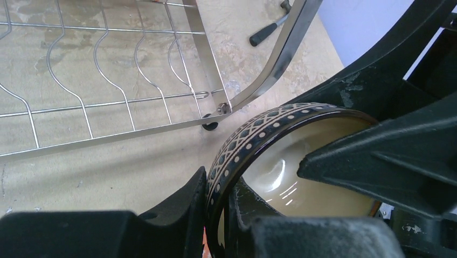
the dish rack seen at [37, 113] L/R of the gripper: Left.
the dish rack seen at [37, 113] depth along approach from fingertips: 8.7 cm.
